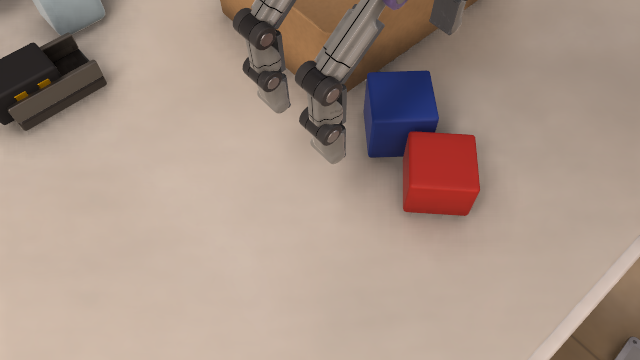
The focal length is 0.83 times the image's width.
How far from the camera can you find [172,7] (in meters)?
0.531

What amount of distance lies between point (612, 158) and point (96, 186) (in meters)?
0.415

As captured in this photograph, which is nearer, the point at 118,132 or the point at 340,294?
the point at 340,294

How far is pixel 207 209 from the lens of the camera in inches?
16.21

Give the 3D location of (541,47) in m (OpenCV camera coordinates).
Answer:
(0.207, -0.124, 0.498)

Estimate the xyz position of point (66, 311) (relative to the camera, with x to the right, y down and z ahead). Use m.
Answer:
(-0.176, 0.091, 0.371)

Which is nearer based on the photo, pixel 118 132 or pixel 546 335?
pixel 546 335

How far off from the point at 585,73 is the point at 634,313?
105.8cm

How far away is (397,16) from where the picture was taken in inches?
17.40

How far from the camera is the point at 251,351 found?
14.00 inches

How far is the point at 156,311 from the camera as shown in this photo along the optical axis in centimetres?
37.0

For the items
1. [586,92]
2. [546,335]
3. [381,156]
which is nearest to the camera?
[546,335]

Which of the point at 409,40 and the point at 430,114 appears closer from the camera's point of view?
the point at 430,114

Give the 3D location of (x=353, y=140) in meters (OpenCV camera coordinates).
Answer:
(0.028, -0.033, 0.445)

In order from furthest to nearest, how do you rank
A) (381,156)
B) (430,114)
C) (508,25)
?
(508,25) > (381,156) > (430,114)

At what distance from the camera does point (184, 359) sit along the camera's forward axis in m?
0.353

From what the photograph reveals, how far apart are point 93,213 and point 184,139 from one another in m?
0.092

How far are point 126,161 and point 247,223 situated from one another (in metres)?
0.117

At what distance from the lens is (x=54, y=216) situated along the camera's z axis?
16.12 inches

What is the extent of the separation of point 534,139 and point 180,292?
0.306 metres

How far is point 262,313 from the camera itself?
36.9cm

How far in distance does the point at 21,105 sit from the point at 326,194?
256 millimetres

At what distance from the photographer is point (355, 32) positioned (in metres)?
0.262
